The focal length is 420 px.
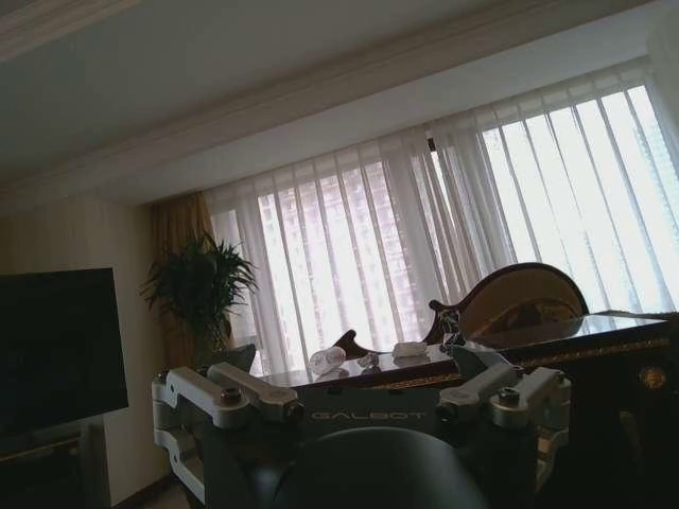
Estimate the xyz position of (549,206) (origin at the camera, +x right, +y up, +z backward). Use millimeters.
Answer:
(1518, 365, -2944)

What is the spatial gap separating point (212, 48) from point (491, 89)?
178.3 centimetres

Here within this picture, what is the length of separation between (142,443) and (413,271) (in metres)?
2.335

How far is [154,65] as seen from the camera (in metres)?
2.149

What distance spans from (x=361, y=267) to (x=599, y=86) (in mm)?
2151

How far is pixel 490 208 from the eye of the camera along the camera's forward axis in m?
3.053

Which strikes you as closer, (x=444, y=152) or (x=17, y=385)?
(x=17, y=385)

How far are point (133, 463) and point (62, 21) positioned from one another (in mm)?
2687

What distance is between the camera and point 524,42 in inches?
88.40

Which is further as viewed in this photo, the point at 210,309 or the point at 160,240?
the point at 160,240

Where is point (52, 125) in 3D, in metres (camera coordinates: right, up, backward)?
(-1.699, 0.793, -2.473)

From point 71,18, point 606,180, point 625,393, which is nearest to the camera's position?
point 625,393

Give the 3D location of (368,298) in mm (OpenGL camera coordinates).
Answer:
(254, -314, -3189)

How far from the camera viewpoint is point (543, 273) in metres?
2.331

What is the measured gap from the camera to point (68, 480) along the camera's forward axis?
89.10 inches

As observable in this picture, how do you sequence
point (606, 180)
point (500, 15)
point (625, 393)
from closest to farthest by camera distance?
1. point (625, 393)
2. point (500, 15)
3. point (606, 180)

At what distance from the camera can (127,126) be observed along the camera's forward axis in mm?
2663

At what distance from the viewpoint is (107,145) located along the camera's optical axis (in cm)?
284.3

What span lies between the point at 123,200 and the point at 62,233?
1.662 ft

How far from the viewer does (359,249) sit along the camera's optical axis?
10.667ft

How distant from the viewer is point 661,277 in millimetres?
2711

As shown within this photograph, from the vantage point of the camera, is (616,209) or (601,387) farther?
(616,209)

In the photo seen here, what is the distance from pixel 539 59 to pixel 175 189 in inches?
105.42
